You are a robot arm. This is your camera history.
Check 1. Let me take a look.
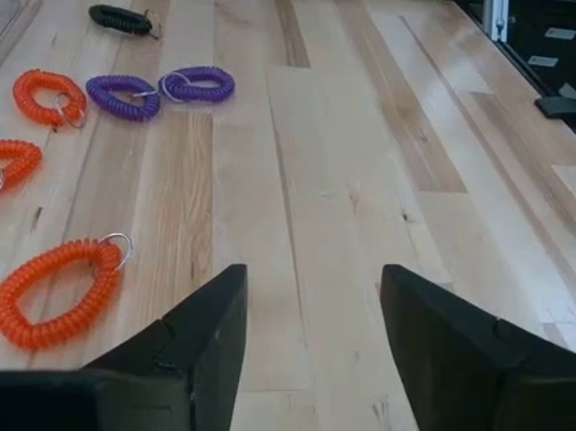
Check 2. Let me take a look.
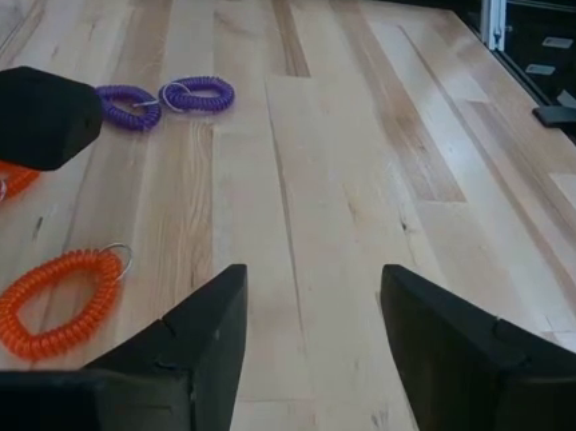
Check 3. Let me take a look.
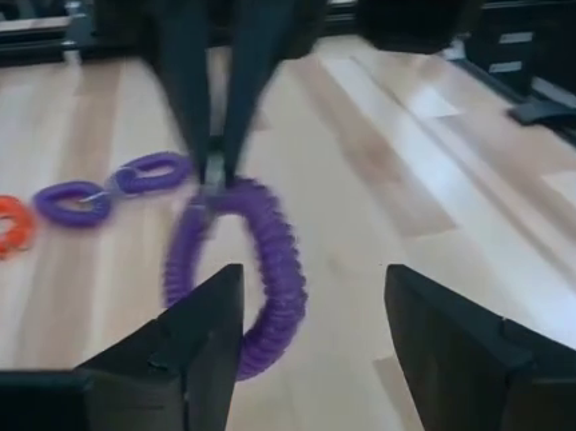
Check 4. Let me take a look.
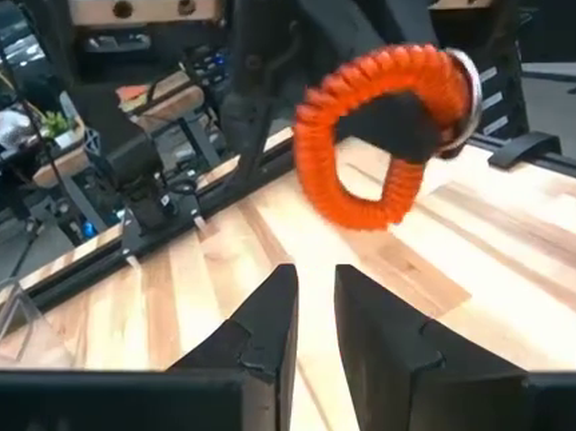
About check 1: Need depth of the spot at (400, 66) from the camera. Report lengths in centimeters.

43.4

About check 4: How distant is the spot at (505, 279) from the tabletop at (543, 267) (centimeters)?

2.6

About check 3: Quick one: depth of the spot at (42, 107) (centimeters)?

42.1

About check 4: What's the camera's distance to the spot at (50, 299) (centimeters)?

60.1

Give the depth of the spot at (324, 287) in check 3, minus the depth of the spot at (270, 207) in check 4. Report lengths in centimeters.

-31.7

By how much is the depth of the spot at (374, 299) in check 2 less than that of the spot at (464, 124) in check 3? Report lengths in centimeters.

14.8

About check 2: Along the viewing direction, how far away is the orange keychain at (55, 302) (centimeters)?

20.9

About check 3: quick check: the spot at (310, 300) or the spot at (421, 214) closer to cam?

spot at (310, 300)

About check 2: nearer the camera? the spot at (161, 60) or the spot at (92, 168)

spot at (92, 168)

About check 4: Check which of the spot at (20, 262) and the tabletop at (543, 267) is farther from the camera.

spot at (20, 262)

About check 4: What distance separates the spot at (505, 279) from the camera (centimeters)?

30.8

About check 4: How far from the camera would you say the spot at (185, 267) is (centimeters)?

52.8

